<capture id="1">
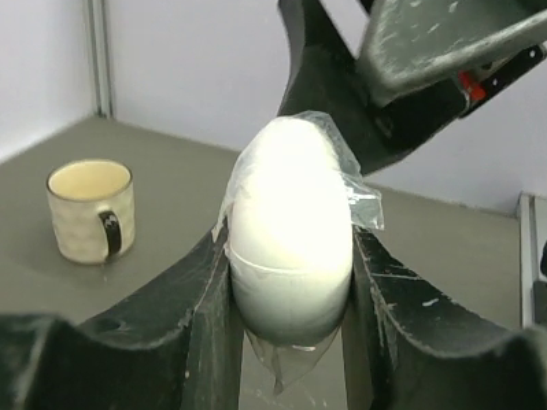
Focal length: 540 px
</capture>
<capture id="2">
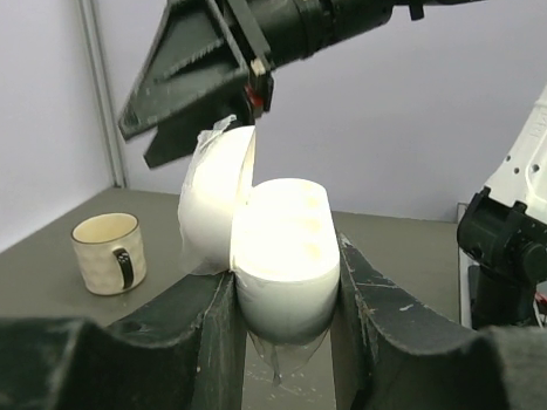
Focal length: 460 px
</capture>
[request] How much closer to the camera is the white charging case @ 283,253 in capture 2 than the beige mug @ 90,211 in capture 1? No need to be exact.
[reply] 17 inches
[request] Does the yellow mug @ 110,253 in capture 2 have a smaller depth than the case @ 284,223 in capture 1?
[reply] no
